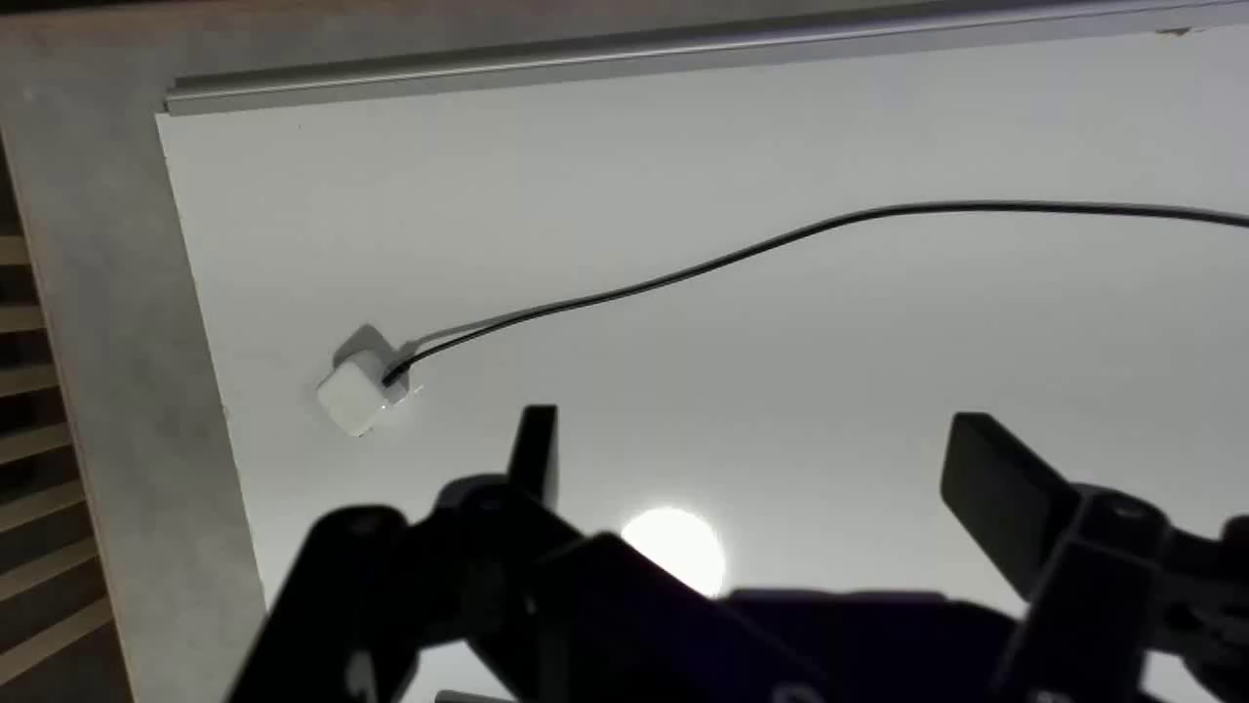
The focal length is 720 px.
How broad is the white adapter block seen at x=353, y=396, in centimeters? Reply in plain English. Side to side, the width of the white adapter block seen at x=353, y=396 is about 5.0 cm.
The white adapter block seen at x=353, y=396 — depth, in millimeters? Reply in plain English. The depth of the white adapter block seen at x=353, y=396 is 483 mm.
